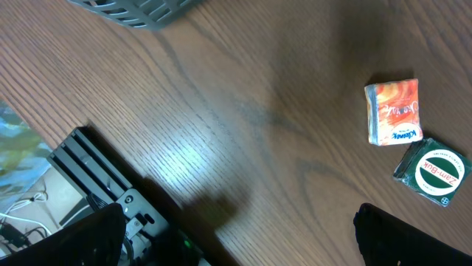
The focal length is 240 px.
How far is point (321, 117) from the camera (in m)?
0.307
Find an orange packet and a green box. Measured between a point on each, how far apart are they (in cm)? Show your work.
Orange packet: pixel (392, 96), depth ≈ 27.1 cm
Green box: pixel (433, 169), depth ≈ 28.2 cm
Difference across the image ≈ 10.2 cm
Depth difference = 28.2 − 27.1 = 1.1 cm
Total distance = √(difference across the image² + depth difference²) = √(10.2² + 1.1²) = 10.3 cm
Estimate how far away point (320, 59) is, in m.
0.303
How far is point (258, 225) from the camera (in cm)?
32.1
